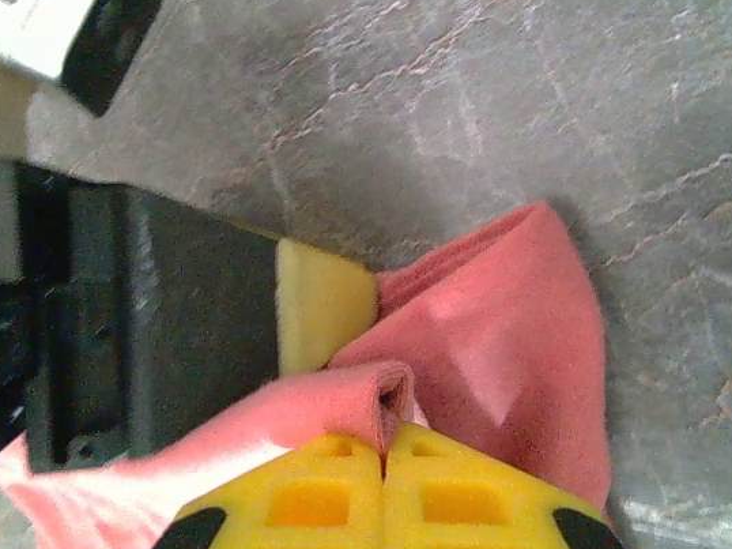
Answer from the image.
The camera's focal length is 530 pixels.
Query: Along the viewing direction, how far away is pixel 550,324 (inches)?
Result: ~4.9 in
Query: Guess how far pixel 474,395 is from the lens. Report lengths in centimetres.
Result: ~12.5 cm
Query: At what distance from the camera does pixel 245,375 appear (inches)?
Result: ~4.8 in
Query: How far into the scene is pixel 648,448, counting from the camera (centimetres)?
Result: ~13.4 cm
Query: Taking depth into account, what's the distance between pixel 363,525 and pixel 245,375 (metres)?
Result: ~0.066 m
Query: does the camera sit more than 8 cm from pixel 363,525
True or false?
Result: false
